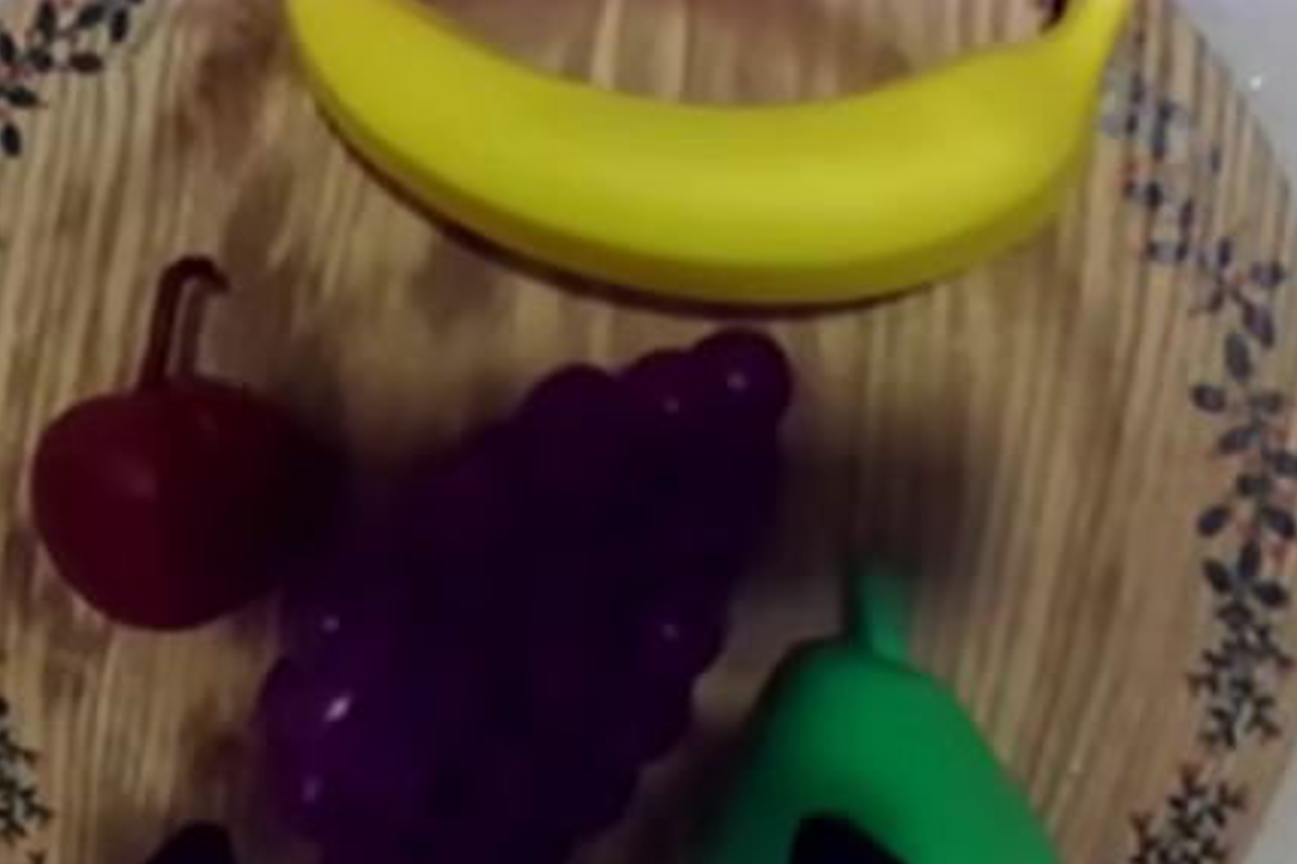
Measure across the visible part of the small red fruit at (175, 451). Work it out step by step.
True size ≈ 4.8 cm
Opposite edges: (100, 395), (296, 543)
Size in the image = √((296 − 100)² + (543 − 395)²) = 246 px
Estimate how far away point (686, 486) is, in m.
0.197
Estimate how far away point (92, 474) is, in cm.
20.2
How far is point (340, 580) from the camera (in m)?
0.206
